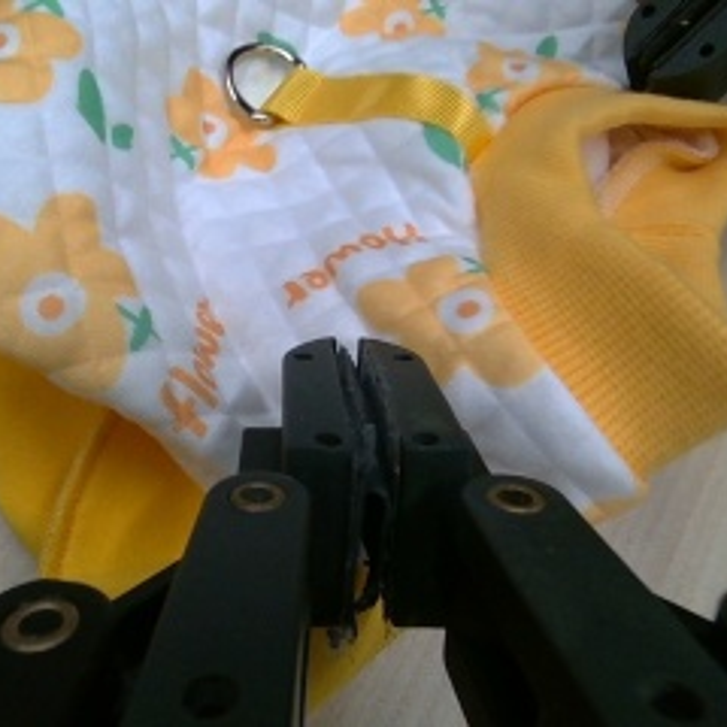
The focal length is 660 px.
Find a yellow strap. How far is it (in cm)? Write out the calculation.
Position in the image: (316, 98)
Edge pixels: (281, 86), (489, 125)
Size in pixels = √((489 - 281)² + (125 - 86)²) = 212 px
Real size ≈ 4.9 cm
Distance from the camera = focal length × real size / size in pixels = 660 × 4.9 / 212 = 15.3 cm
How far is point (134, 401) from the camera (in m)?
0.093
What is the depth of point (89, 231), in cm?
9.7
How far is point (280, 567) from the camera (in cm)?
6.0
